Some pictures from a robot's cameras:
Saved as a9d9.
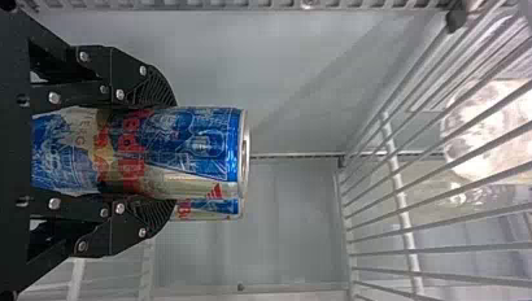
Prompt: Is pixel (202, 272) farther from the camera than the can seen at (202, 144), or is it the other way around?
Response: pixel (202, 272)

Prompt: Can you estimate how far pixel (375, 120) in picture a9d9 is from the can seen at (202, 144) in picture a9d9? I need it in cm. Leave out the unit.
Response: 22.0

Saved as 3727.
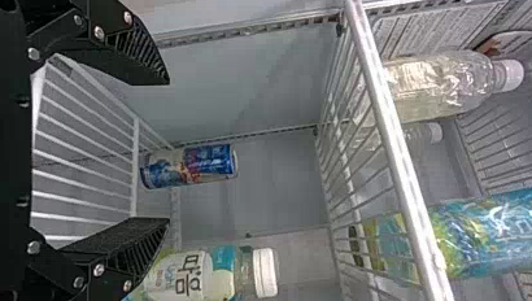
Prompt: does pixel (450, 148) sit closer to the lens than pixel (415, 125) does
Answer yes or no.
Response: No

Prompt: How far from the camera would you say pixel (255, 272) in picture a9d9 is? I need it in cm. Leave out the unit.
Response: 40.9

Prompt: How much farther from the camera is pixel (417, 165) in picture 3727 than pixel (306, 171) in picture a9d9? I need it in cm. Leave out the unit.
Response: 9.7

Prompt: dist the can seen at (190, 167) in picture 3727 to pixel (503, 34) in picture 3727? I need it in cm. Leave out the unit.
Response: 43.0

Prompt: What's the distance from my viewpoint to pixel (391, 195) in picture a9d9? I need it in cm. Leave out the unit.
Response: 26.3

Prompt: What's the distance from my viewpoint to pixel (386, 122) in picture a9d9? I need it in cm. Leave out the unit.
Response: 27.4

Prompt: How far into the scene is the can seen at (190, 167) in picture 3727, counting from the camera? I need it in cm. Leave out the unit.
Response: 39.1

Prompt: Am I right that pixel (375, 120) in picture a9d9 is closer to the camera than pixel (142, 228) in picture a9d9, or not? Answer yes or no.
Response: No

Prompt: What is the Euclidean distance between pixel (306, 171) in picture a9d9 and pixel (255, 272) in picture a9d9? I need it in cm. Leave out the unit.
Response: 17.0

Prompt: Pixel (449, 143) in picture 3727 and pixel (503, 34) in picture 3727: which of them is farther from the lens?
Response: pixel (449, 143) in picture 3727

